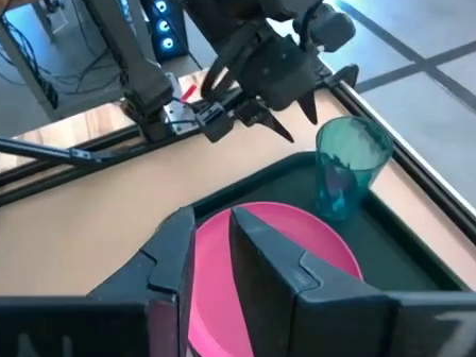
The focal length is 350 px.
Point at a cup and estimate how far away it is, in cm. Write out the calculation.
Location: (354, 143)
Edges: (354, 117), (354, 211)
Apparent span = 211 - 117 = 94 px
Actual span ≈ 14.3 cm
Distance = focal length × actual span / apparent span = 350 × 14.3 / 94 = 53.2 cm
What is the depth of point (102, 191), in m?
0.658
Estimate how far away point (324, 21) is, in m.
0.324
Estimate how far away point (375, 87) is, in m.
1.921
